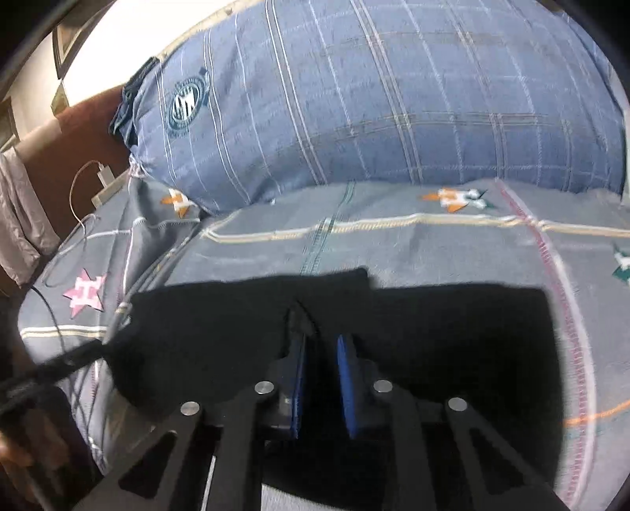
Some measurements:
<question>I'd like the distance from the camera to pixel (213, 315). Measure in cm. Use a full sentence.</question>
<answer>From the lens, pixel (213, 315) is about 18.6cm away.</answer>
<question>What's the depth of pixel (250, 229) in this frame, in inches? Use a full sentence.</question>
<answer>In this image, the depth of pixel (250, 229) is roughly 13.2in.</answer>
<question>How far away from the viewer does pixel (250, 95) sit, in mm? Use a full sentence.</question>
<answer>Pixel (250, 95) sits 324mm from the camera.</answer>
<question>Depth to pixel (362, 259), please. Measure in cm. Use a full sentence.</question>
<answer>The camera sees pixel (362, 259) at a depth of 21.3cm.</answer>
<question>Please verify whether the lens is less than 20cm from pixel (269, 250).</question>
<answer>no</answer>
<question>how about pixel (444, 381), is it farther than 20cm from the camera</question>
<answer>no</answer>
